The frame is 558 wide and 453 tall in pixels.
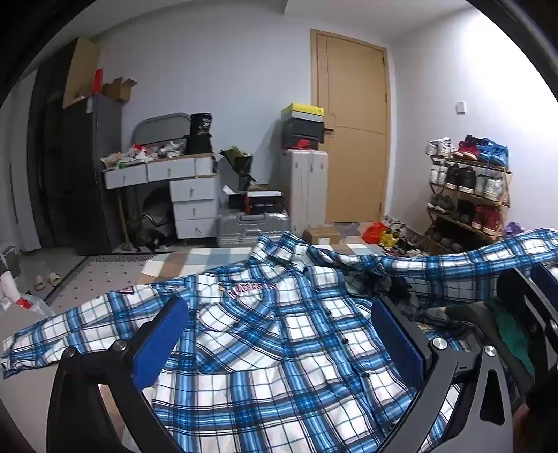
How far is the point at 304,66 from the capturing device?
1510 millimetres

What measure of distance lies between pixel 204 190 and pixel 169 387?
1364mm

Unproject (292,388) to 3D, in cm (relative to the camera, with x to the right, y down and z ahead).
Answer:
(1.8, 20.5, 24.0)

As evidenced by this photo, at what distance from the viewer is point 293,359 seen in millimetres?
299

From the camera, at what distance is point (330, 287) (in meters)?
0.470

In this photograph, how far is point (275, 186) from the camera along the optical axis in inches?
74.68

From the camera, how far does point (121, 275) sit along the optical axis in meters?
1.154

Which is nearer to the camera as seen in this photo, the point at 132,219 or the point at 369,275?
the point at 369,275

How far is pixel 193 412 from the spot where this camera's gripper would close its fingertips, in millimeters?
227

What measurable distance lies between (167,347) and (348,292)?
0.440 m

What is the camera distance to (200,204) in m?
1.442

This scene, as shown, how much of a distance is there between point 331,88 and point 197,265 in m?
1.974

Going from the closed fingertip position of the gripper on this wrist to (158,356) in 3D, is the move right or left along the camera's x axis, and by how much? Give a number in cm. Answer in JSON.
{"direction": "left", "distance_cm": 5.2}

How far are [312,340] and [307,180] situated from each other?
1261 millimetres

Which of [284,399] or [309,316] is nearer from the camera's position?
[284,399]

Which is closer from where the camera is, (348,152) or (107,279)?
(107,279)

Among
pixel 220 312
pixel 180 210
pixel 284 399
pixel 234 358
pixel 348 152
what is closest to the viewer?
pixel 284 399

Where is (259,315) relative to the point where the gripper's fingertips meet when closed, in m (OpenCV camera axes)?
(-0.036, 0.115, 0.260)

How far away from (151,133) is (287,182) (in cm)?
126.8

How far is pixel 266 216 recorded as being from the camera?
4.286 ft

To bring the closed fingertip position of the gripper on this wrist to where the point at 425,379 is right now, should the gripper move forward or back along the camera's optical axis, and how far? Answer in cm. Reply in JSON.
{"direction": "back", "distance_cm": 8.0}

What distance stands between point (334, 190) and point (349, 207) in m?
0.259

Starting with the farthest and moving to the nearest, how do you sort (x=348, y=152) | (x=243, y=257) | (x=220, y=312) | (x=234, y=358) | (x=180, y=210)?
(x=348, y=152), (x=180, y=210), (x=243, y=257), (x=220, y=312), (x=234, y=358)

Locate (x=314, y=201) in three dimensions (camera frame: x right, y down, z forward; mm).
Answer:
(255, -258, 1526)

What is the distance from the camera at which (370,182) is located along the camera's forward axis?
206.2 centimetres

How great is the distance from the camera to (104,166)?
120.7cm

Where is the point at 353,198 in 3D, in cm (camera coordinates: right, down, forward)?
(76.3, -40.3, 209.6)
